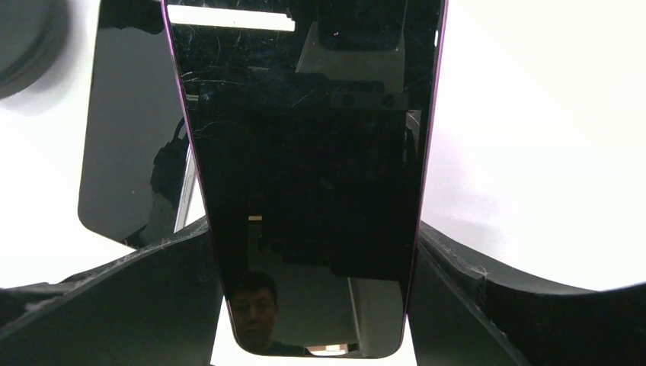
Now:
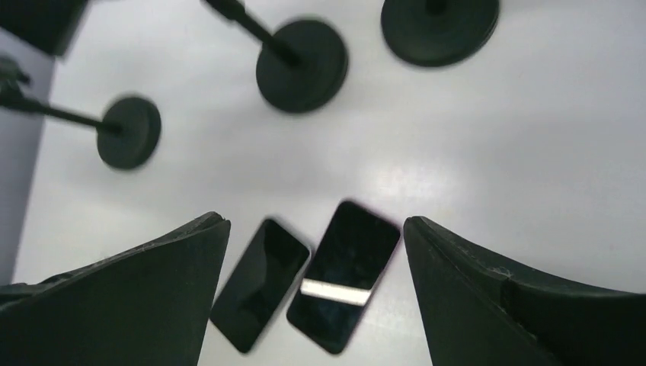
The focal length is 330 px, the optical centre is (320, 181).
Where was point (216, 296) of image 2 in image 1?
[86, 167]
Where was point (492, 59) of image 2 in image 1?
out of view
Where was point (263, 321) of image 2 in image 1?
[175, 206]
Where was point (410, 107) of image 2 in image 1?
out of view
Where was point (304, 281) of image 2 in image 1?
hidden
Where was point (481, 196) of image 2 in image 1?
out of view
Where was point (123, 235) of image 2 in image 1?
out of view
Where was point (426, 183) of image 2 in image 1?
out of view
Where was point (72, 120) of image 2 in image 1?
out of view
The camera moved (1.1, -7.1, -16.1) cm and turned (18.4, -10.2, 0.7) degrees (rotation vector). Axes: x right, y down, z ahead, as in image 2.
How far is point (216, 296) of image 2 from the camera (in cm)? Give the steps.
Same point in image 1: (86, 167)
Lens distortion: small
With the camera's turn undone = (86, 167) rotated by (-18.4, 10.2, -0.7) degrees = (159, 274)
Parallax in x = 159 - 216 = -57 px
Pixels from centre = 159 - 320 = -161 px
Depth = (focal length × move right - pixels from centre × move ahead) / parallax = (330 × 1.1 - (-161) × (-16.1)) / (-57) = (363 - 2592.1) / (-57) = -2229.1 / (-57) = 39.1 cm
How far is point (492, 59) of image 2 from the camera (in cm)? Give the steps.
Same point in image 1: out of view, so can't triangulate
Depth by eye ≈ 30.8 cm
